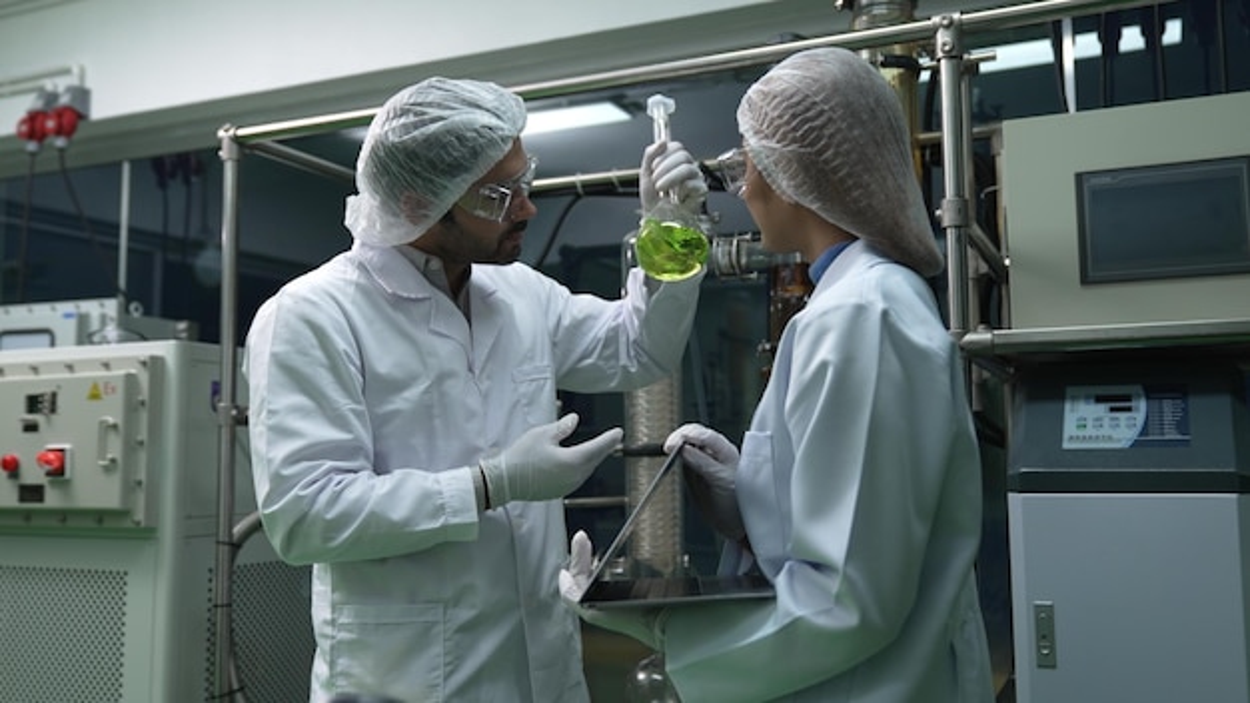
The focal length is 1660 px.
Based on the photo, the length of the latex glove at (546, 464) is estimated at 0.7 feet.
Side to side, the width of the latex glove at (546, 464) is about 0.3 feet.
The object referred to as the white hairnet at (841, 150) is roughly 1.0 feet long.
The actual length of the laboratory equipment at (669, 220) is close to 0.9 feet.
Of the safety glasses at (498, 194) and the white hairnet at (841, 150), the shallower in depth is the white hairnet.
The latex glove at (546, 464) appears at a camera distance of 7.5 feet.
